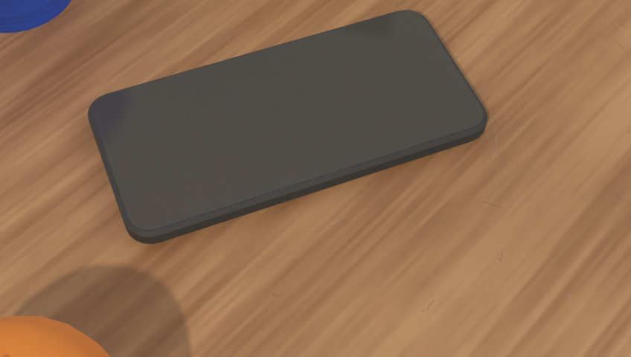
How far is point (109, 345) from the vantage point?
34.0cm

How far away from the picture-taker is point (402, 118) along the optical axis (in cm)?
39.0

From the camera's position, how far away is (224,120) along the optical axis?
15.28 inches

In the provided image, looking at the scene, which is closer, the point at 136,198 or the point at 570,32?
the point at 136,198

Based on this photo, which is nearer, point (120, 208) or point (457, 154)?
point (120, 208)

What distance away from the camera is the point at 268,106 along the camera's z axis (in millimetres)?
392

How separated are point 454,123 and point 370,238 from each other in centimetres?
6.1

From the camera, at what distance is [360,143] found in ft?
1.255

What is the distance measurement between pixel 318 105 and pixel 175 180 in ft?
0.218

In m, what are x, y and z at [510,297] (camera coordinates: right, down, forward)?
(0.071, 0.043, 0.354)

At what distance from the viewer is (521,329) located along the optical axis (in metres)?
0.346

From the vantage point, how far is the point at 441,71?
1.329 ft

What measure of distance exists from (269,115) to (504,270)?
0.110 meters

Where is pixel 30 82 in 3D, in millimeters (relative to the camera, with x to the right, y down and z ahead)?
(-120, -40, 408)

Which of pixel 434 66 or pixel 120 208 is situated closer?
pixel 120 208

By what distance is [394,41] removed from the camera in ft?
1.359

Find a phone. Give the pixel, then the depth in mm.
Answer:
(280, 123), 387 mm

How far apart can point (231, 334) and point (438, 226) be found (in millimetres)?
89
